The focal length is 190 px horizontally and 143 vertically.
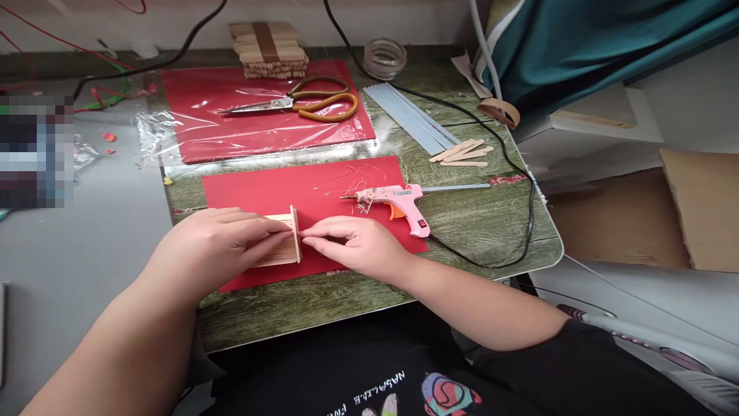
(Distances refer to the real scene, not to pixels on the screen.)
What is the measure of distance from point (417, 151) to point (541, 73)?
31.9 cm

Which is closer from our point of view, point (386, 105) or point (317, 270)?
point (317, 270)

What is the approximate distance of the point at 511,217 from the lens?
1.192ft

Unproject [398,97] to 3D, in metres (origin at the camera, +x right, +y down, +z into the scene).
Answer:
(0.052, -0.263, 0.356)

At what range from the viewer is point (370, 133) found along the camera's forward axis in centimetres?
32.7

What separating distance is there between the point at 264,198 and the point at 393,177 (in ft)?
0.667

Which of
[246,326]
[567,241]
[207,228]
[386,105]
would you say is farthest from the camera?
[567,241]

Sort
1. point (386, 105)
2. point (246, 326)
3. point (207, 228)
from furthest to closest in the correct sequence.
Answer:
point (386, 105) > point (246, 326) > point (207, 228)

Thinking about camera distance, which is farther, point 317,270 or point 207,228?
point 317,270

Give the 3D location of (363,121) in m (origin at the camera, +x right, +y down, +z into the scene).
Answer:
(-0.011, -0.193, 0.328)

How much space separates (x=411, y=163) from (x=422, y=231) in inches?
6.03

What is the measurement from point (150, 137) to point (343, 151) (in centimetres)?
27.3

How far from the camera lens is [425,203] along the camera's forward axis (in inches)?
12.90

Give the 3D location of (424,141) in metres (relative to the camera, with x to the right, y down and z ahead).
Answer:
(0.094, -0.154, 0.350)

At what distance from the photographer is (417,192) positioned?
30.3cm

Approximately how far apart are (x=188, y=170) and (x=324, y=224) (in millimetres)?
234

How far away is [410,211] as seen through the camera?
297mm

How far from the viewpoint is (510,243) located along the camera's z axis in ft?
1.156

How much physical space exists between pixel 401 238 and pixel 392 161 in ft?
0.543

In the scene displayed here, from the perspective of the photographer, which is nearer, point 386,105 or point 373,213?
point 373,213

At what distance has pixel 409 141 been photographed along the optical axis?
34.5cm

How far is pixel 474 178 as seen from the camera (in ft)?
1.186

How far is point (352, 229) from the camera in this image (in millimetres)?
218
